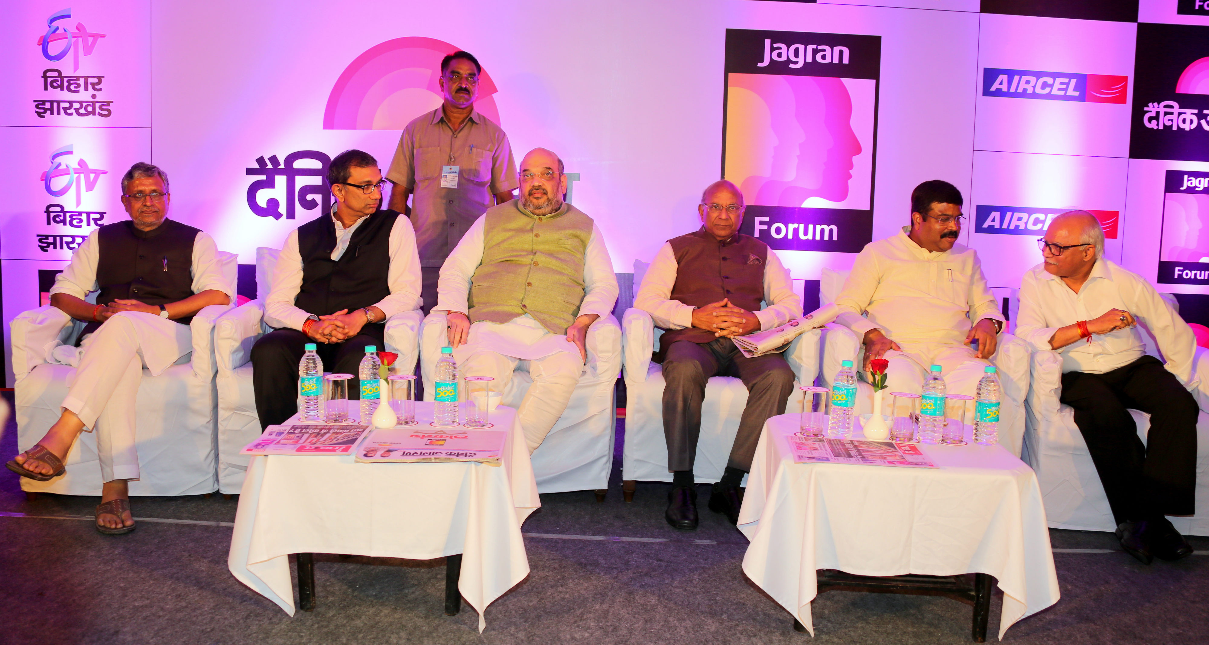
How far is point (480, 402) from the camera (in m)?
2.232
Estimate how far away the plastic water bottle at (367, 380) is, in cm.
225.6
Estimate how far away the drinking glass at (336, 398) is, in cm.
228.3
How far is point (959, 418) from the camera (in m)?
2.197
